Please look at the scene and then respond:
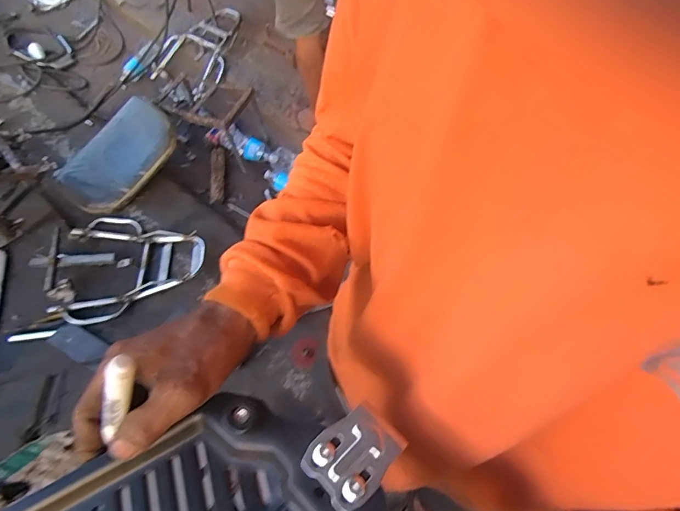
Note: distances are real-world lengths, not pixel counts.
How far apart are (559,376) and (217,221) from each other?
1.607 metres

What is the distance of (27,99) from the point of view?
202.3 cm

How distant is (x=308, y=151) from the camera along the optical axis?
0.381 m

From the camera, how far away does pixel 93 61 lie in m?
2.307

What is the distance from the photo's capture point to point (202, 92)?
204.7 cm

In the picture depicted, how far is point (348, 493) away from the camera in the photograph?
0.250m

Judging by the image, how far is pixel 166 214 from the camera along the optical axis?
1686 mm

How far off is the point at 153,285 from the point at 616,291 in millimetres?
1473

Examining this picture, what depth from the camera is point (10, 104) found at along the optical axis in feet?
6.579

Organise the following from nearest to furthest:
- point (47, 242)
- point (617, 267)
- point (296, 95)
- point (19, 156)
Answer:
point (617, 267)
point (19, 156)
point (47, 242)
point (296, 95)

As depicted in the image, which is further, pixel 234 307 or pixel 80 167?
pixel 80 167

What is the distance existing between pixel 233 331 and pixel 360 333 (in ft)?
0.401

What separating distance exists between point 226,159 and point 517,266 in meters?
1.838

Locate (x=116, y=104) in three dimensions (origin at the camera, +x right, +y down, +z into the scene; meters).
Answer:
(-1.070, -0.719, 2.047)

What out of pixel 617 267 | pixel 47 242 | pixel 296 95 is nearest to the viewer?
pixel 617 267

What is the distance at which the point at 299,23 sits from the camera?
140.5 cm

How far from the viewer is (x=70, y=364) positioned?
1.293 m

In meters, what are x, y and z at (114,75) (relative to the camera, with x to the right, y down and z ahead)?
(-1.191, -0.946, 2.262)

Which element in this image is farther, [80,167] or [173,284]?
[80,167]

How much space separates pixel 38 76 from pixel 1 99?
215 millimetres

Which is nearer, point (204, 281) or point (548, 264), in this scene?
point (548, 264)

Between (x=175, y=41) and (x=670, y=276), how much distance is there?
250.0cm

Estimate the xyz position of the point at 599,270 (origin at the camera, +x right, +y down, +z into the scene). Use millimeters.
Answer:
(96, 6, 164)
